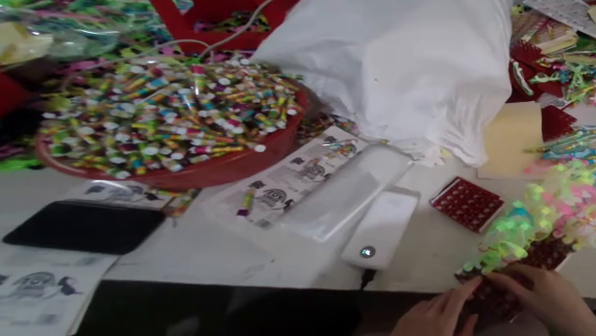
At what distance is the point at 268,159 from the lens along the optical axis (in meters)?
0.661

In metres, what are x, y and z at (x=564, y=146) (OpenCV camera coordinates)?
(0.516, -0.042, 0.481)

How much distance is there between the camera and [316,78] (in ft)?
2.161

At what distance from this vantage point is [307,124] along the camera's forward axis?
70.7cm

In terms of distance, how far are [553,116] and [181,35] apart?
935 millimetres

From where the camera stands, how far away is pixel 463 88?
451mm

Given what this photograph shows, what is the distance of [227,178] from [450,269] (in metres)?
0.426

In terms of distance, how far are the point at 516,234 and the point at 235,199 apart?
1.488 ft

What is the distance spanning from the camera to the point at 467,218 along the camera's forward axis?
466 mm

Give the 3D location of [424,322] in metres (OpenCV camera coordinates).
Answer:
(0.125, 0.220, 0.332)

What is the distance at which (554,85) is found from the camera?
0.604 meters

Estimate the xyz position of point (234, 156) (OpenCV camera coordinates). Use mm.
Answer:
(-82, -24, 545)

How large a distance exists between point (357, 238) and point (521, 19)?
1049mm

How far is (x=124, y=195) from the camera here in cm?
70.7

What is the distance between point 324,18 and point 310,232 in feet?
1.526

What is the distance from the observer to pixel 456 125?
17.00 inches

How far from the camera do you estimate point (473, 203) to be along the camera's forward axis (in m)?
0.478

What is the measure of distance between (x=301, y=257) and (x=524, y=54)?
2.661 ft
